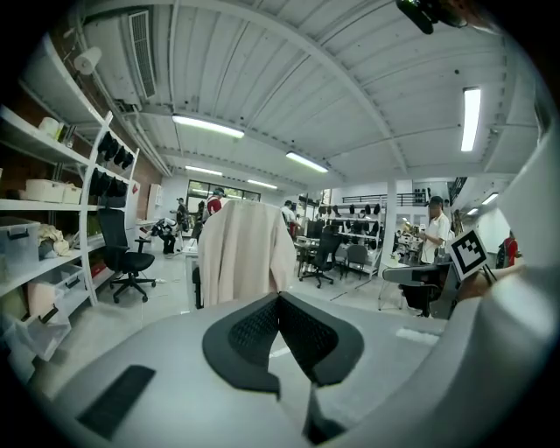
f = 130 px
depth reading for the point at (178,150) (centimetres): 323
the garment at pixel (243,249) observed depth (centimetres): 57
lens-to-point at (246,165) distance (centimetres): 443
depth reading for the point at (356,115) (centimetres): 160
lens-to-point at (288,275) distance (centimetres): 72
